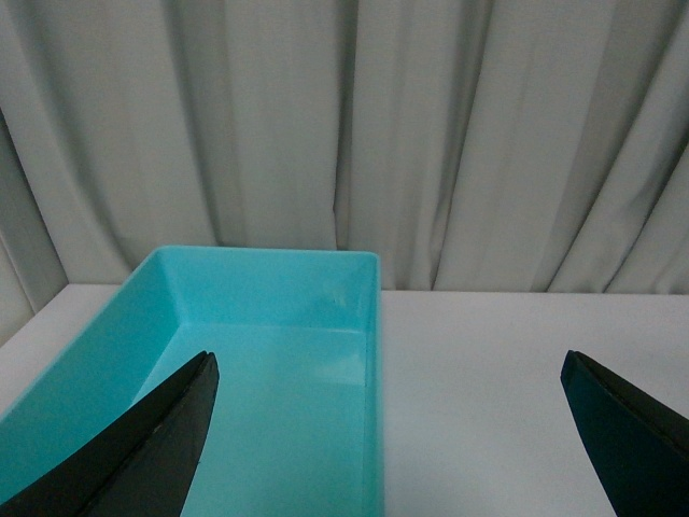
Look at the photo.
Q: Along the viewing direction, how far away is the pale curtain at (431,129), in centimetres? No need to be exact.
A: 44 cm.
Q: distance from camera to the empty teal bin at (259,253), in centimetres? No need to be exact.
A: 45 cm.
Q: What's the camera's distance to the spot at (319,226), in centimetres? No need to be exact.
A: 50 cm.
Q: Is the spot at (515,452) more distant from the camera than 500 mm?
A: No.
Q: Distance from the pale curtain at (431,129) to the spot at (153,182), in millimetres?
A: 308 mm.
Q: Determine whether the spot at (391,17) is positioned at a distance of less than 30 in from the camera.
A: Yes.
